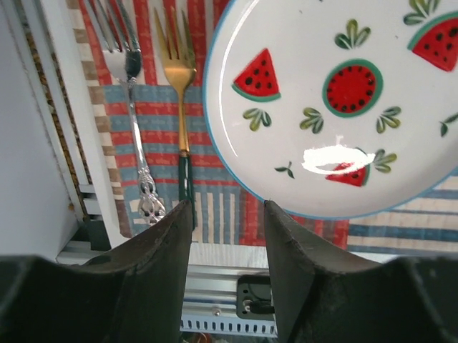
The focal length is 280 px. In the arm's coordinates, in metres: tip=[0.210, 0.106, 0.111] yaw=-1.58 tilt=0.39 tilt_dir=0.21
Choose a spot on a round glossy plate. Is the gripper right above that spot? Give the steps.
Round glossy plate: at (331, 96)
Spot straight below the gripper: (237, 145)
Gap right in the picture: about 0.069 m
Gap up in the picture: about 0.039 m
Picture right, in the arm's axes = (cos(yaw), sin(yaw)) = (cos(-1.58), sin(-1.58)) = (-0.009, -1.000)
Picture up, in the arm's axes = (-sin(yaw), cos(yaw)) = (1.000, -0.009)
Move = gap right * picture right + gap up * picture up = 0.069 * (-0.009, -1.000) + 0.039 * (1.000, -0.009) = (0.038, -0.069) m
New position = tip + move = (0.210, 0.106) + (0.038, -0.069) = (0.248, 0.037) m
Length of the move = sqrt(0.038^2 + (-0.069)^2) = 0.079 m
Lined up (within 0.02 m)? 0.079 >= 0.02, so no
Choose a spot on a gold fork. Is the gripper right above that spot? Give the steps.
Gold fork: at (177, 56)
Spot straight below the gripper: (237, 145)
Gap right in the picture: about -0.045 m
Gap up in the picture: about 0.066 m
Picture right, in the arm's axes = (cos(yaw), sin(yaw)) = (cos(-1.58), sin(-1.58)) = (-0.009, -1.000)
Picture up, in the arm's axes = (-sin(yaw), cos(yaw)) = (1.000, -0.009)
Move = gap right * picture right + gap up * picture up = -0.045 * (-0.009, -1.000) + 0.066 * (1.000, -0.009) = (0.066, 0.044) m
New position = tip + move = (0.210, 0.106) + (0.066, 0.044) = (0.276, 0.150) m
Length of the move = sqrt(0.066^2 + 0.044^2) = 0.079 m
Lined up (within 0.02 m)? 0.079 >= 0.02, so no
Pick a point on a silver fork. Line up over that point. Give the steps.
Silver fork: at (123, 58)
Spot straight below the gripper: (237, 145)
Gap right in the picture: about -0.085 m
Gap up in the picture: about 0.064 m
Picture right, in the arm's axes = (cos(yaw), sin(yaw)) = (cos(-1.58), sin(-1.58)) = (-0.009, -1.000)
Picture up, in the arm's axes = (-sin(yaw), cos(yaw)) = (1.000, -0.009)
Move = gap right * picture right + gap up * picture up = -0.085 * (-0.009, -1.000) + 0.064 * (1.000, -0.009) = (0.065, 0.084) m
New position = tip + move = (0.210, 0.106) + (0.065, 0.084) = (0.275, 0.190) m
Length of the move = sqrt(0.065^2 + 0.084^2) = 0.106 m
Already lined up (within 0.02 m)? 0.106 >= 0.02, so no
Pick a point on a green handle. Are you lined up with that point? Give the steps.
Green handle: at (184, 171)
Spot straight below the gripper: (237, 145)
Gap right in the picture: about -0.047 m
Gap up in the picture: about -0.027 m
Picture right, in the arm's axes = (cos(yaw), sin(yaw)) = (cos(-1.58), sin(-1.58)) = (-0.009, -1.000)
Picture up, in the arm's axes = (-sin(yaw), cos(yaw)) = (1.000, -0.009)
Move = gap right * picture right + gap up * picture up = -0.047 * (-0.009, -1.000) + (-0.027) * (1.000, -0.009) = (-0.027, 0.047) m
New position = tip + move = (0.210, 0.106) + (-0.027, 0.047) = (0.183, 0.153) m
Length of the move = sqrt((-0.027)^2 + 0.047^2) = 0.054 m
Lined up (within 0.02 m)? 0.054 >= 0.02, so no
